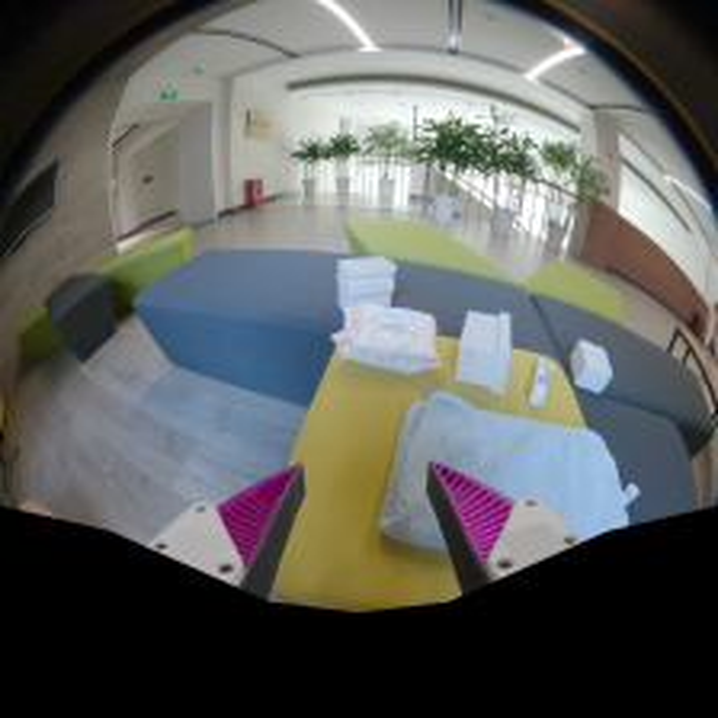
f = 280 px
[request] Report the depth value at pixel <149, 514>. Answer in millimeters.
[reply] 518 millimeters.
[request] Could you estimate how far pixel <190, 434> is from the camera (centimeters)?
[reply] 75.9 centimeters.
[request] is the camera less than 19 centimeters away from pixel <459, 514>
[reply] Yep.
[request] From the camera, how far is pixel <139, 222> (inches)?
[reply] 166.8 inches.
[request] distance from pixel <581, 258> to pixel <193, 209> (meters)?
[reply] 6.648 meters.
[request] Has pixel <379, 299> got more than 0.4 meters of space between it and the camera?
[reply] Yep.
